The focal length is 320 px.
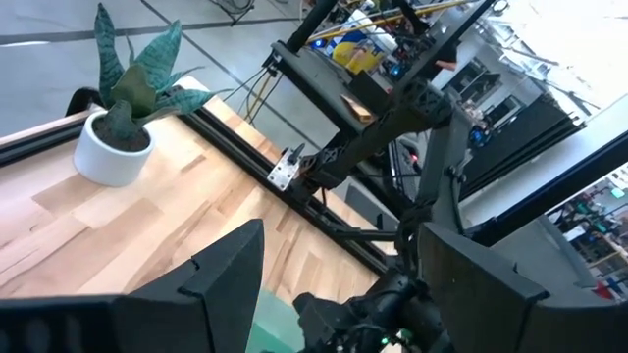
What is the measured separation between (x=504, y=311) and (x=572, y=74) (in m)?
4.774

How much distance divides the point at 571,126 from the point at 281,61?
335.5cm

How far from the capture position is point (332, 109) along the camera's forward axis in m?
0.996

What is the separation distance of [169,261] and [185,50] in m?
2.587

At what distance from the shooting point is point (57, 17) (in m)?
1.924

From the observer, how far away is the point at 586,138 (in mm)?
3253

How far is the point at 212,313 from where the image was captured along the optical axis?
0.064 metres

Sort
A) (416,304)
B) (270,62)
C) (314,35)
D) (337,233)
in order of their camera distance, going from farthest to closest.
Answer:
(314,35) > (270,62) > (337,233) > (416,304)

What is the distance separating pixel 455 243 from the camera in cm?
8.7

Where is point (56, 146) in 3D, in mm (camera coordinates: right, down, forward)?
(-392, -50, 473)

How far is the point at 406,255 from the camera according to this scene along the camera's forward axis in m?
0.363

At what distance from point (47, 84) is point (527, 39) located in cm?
470.6

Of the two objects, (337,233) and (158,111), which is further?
(337,233)

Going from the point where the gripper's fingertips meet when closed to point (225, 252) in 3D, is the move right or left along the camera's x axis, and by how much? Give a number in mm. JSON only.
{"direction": "left", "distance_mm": 33}

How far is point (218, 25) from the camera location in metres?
3.321

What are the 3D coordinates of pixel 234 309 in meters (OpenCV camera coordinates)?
(-0.020, 0.031, 0.076)

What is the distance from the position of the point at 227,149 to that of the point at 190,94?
0.241 metres

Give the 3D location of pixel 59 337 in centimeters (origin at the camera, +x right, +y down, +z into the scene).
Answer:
(-3.0, 1.8, 3.7)

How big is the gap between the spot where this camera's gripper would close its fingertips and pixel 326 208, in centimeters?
68.0

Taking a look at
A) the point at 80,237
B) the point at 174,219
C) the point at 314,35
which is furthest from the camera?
the point at 314,35

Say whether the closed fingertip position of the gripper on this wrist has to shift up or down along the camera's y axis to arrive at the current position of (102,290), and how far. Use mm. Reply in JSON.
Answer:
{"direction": "down", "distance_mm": 119}

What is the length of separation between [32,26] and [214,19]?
6.219 feet

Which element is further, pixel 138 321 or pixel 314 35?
pixel 314 35

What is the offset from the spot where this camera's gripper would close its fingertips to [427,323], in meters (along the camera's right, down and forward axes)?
(0.101, 0.124, 0.207)

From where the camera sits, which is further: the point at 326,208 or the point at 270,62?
the point at 270,62

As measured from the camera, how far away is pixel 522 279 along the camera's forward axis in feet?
0.220

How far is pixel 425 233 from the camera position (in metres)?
0.103
